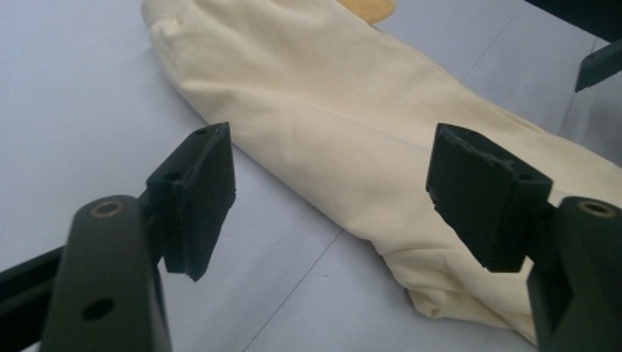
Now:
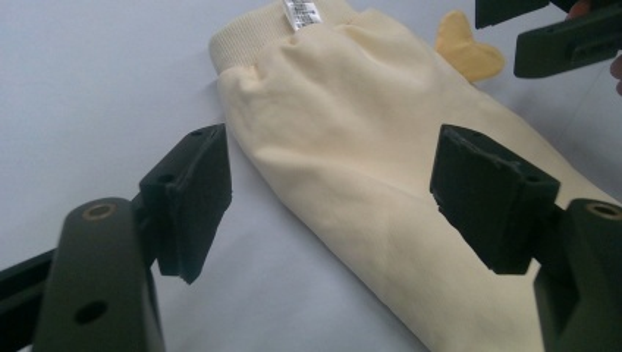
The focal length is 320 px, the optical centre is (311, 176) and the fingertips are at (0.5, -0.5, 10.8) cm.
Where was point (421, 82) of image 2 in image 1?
[319, 22]
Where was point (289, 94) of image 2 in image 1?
[204, 36]
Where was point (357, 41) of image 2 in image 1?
out of view
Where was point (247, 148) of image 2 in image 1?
[174, 82]
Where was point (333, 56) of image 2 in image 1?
[239, 3]
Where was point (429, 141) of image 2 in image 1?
[333, 71]
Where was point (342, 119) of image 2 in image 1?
[254, 55]
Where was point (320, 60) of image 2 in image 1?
[228, 7]
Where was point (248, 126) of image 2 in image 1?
[174, 65]
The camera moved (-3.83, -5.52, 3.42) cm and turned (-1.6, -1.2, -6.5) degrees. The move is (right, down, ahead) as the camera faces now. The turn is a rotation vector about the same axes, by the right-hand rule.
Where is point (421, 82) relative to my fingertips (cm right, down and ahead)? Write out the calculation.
In image 1: (319, 22)
Lens distortion: small
Corrected for the turn = (319, 22) rotated by (1.6, 1.2, 6.5) degrees = (344, 13)
Disparity in x = 344 - 421 = -77 px
Pixels from centre = 344 - 311 = 33 px
Depth = (focal length · move right - pixels from centre · move ahead) / disparity = (320 · (-3.83) - 33 · 3.42) / (-77) = (-1225.6 - 112.86) / (-77) = -1338.46 / (-77) = 17.4 cm
Right of the camera = (x - centre x) · depth / focal length = (421 - 311) · 17.4 / 320 = 6.0 cm
Down from the camera = (y - centre y) · depth / focal length = (82 - 176) · 17.4 / 320 = -5.1 cm
Offset = (right, down, depth) - fingertips = (6.0, -5.1, 17.4) - (0.5, -0.5, 10.8) = (5.5, -4.6, 6.6) cm
Is that point where the fingertips would close? no
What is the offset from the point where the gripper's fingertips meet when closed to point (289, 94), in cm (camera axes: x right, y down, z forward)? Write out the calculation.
In image 1: (204, 36)
Lens distortion: small
Corrected for the turn = (204, 36) rotated by (1.6, 1.2, 6.5) degrees = (227, 15)
Disparity in y = 15 - 94 = -79 px
Pixels from centre = 15 - 176 = -161 px
Depth = (focal length · move down - pixels from centre · move ahead) / disparity = (320 · (-5.52) - (-161) · 3.42) / (-79) = (-1766.4 - (-550.62)) / (-79) = -1215.78 / (-79) = 15.4 cm
Right of the camera = (x - centre x) · depth / focal length = (289 - 311) · 15.4 / 320 = -1.1 cm
Down from the camera = (y - centre y) · depth / focal length = (94 - 176) · 15.4 / 320 = -3.9 cm
Offset = (right, down, depth) - fingertips = (-1.1, -3.9, 15.4) - (0.5, -0.5, 10.8) = (-1.6, -3.4, 4.6) cm
Is that point where the fingertips would close? no
